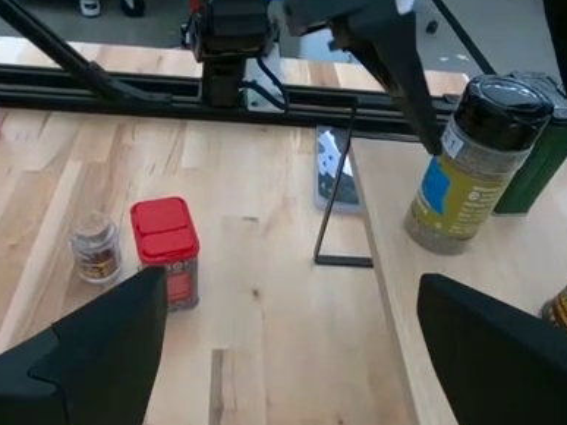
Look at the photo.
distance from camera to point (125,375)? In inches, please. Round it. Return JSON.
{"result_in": 3}
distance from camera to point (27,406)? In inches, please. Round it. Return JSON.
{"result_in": 2}
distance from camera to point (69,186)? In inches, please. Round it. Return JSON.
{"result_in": 20}
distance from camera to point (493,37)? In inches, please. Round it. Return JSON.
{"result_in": 109}
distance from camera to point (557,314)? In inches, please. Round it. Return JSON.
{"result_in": 11}
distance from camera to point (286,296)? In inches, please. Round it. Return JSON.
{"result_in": 18}
